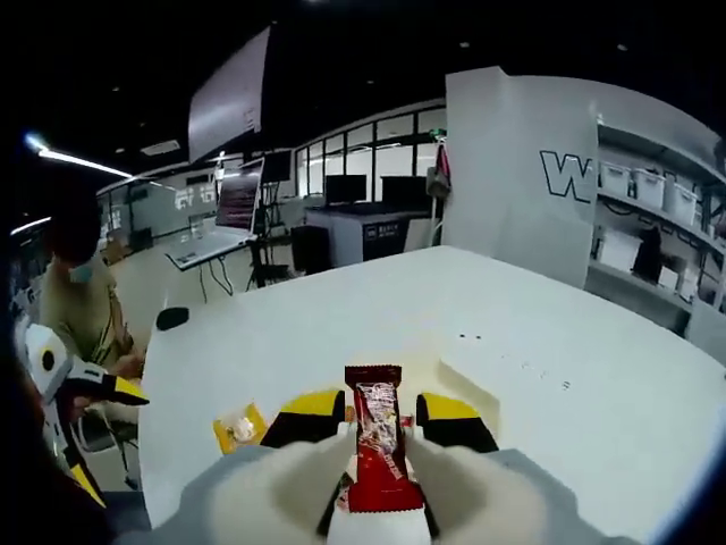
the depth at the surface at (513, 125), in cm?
roughly 176.2 cm
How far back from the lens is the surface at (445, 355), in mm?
roughly 392 mm
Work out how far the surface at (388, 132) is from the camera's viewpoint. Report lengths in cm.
roughly 357.7 cm
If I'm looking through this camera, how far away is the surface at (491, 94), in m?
roughly 1.739 m
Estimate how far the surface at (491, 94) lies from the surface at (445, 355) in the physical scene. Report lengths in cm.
roughly 278.0 cm
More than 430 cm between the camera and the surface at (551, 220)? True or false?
false
